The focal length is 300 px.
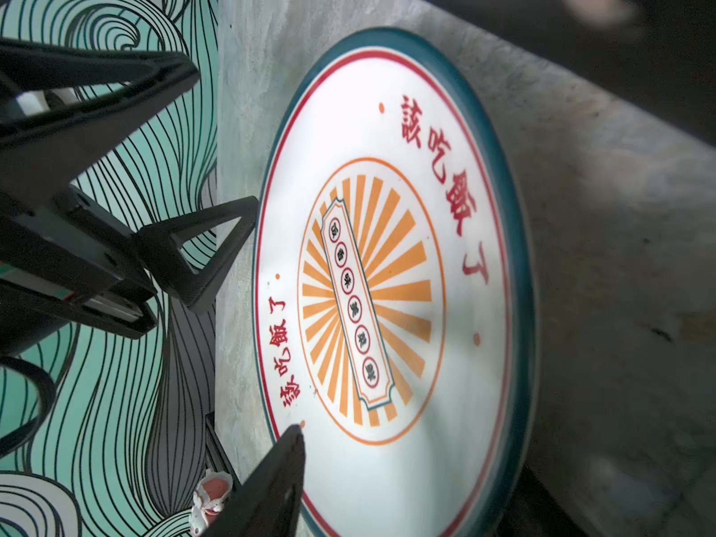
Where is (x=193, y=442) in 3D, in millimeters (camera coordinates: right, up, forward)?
(-44, -45, 88)

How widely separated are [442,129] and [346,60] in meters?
0.061

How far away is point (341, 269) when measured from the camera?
15.7 cm

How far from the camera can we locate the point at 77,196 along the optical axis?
169 mm

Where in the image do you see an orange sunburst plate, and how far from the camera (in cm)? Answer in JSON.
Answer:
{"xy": [392, 287], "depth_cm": 12.3}

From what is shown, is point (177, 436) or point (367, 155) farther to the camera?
point (177, 436)

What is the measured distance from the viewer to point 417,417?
4.31 inches

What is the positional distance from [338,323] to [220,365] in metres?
0.310

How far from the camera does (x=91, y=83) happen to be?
0.426ft

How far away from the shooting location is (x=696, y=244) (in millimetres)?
55

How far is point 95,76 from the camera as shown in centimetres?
12.8

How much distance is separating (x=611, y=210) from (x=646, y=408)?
0.044 metres

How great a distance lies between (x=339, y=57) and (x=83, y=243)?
131mm

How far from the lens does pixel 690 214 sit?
5.6cm

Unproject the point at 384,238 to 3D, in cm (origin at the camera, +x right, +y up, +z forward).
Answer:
(1.2, 1.2, 12.5)

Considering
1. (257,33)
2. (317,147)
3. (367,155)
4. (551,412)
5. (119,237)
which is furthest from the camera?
(257,33)

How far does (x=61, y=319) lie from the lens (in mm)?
152

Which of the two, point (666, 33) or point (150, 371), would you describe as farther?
point (150, 371)
